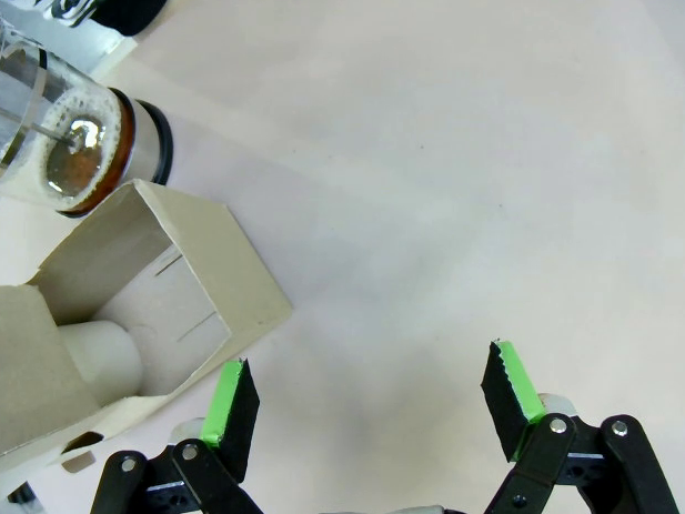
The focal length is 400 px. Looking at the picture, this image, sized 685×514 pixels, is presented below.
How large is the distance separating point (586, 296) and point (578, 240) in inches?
1.39

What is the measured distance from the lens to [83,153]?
0.642 ft

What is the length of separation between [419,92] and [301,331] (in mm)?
169

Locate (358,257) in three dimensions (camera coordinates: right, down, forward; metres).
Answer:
(0.009, 0.000, 0.241)

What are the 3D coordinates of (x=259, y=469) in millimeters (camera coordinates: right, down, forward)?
(-57, 143, 243)

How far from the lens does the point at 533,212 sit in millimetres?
225

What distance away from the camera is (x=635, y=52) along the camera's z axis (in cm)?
21.6

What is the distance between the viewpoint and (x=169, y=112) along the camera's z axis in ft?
0.887

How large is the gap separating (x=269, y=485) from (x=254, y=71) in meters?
0.288

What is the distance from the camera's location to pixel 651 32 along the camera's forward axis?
0.214m

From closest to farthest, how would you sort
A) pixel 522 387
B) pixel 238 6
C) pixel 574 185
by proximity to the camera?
pixel 522 387
pixel 574 185
pixel 238 6

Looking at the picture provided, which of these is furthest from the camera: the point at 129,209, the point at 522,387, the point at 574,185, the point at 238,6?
the point at 238,6

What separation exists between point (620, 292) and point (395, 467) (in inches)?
7.13

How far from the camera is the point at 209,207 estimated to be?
0.220 m

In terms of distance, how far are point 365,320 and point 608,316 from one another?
0.156 meters

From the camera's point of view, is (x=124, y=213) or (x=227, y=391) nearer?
(x=227, y=391)

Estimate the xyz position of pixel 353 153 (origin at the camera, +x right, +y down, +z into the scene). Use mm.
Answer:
(7, -64, 246)

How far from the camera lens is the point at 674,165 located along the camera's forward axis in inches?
8.20

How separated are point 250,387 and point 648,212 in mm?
259

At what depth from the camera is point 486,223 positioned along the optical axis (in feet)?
0.754

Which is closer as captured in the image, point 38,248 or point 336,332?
point 336,332

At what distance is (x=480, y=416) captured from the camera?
0.731 ft

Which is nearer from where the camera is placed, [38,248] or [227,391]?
[227,391]
